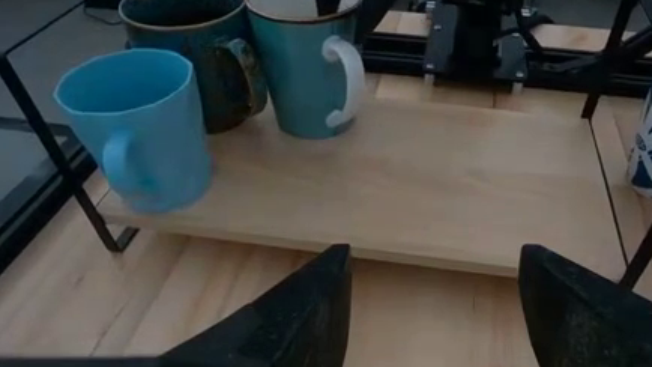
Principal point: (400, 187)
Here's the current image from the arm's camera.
Input: Measured from the gripper fingertips, where does the white handle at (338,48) sit? Use m and the camera axes x right, y down, z forward, and give x, y, z.
Output: (-0.056, -0.123, 0.256)
